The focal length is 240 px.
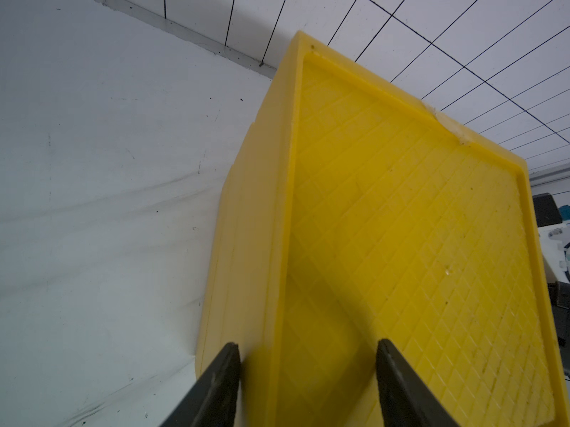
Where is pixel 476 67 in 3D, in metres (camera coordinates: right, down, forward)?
(0.305, -0.218, 0.360)

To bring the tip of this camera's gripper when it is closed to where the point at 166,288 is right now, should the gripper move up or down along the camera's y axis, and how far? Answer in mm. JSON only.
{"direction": "down", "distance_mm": 24}

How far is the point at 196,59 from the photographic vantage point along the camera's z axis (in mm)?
325

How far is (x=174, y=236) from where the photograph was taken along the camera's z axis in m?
0.275

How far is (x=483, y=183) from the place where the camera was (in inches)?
6.00

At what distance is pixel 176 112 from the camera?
0.303 metres

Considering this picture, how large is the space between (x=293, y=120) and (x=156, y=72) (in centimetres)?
28.8

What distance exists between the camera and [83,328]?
0.231 metres

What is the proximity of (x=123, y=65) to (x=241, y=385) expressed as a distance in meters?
0.341

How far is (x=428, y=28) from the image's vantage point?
0.316 metres

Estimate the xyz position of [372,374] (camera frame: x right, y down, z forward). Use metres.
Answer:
(0.035, 0.059, 0.092)

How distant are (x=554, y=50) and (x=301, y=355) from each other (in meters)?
0.529

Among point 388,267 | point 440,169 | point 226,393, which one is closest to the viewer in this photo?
point 226,393

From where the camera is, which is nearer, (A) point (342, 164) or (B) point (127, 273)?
(A) point (342, 164)

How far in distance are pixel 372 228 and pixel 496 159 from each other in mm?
133

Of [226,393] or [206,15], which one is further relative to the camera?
[206,15]

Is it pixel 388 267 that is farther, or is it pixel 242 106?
pixel 242 106

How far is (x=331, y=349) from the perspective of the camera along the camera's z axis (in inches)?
3.42

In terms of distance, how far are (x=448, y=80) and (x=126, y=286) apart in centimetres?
53.5

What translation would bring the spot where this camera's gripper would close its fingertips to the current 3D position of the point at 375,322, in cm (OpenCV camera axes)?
(3.1, -0.8, 0.2)

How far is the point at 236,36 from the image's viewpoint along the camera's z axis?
35.4cm

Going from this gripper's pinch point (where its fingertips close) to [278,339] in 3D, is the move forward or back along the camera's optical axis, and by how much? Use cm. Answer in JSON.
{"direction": "back", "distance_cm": 1.7}

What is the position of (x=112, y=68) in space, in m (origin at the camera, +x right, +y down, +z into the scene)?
(-0.193, -0.153, 0.285)

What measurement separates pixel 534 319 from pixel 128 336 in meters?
0.332

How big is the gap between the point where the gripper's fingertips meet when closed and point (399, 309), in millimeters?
46

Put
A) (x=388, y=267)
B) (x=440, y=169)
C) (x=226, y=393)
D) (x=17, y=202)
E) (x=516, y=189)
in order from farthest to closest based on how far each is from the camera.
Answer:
1. (x=17, y=202)
2. (x=516, y=189)
3. (x=440, y=169)
4. (x=388, y=267)
5. (x=226, y=393)

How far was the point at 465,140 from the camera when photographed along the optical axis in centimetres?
14.6
